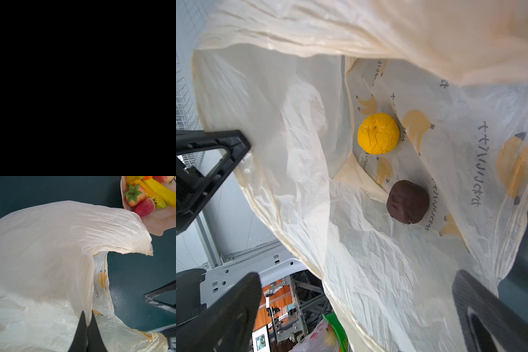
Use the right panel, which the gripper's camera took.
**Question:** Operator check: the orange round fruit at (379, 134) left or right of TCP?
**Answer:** Right.

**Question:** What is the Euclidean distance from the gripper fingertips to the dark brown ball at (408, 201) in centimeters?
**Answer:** 20.8 cm.

